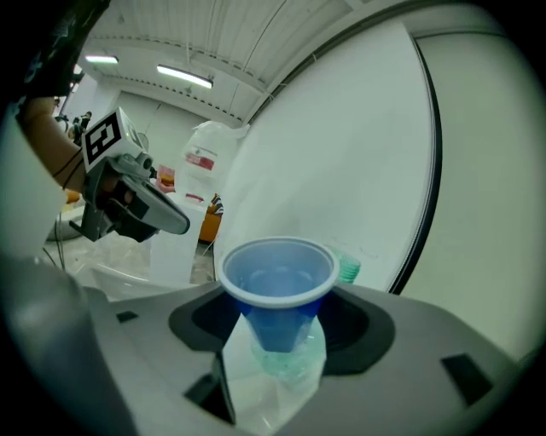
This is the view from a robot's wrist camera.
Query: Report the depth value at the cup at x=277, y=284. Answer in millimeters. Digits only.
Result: 116
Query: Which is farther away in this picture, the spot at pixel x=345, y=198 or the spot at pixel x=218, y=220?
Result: spot at pixel x=218, y=220
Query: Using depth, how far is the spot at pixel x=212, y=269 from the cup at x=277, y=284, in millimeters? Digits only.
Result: 1599
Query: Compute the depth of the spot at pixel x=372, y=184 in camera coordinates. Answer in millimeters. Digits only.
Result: 245
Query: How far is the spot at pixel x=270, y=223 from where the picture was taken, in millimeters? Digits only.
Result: 577
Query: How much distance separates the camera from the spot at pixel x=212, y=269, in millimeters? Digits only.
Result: 1392
